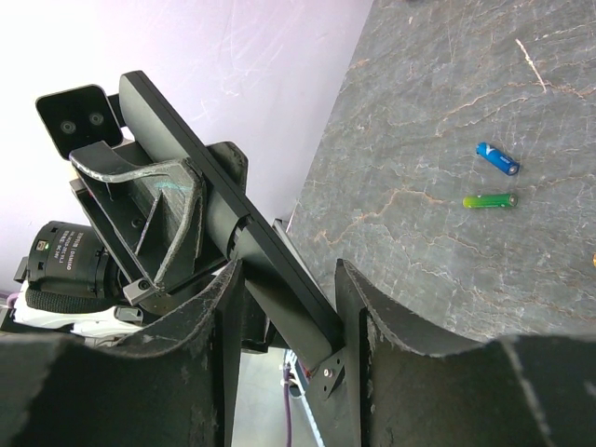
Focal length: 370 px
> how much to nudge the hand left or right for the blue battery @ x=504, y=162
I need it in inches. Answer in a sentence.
Centering the tool tip on the blue battery @ x=504, y=162 calls for a sideways translation of 6.5 inches right.
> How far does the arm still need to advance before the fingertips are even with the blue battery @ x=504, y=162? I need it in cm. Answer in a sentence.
The forward distance from the fingertips along the gripper's axis to the blue battery @ x=504, y=162 is 13.2 centimetres.
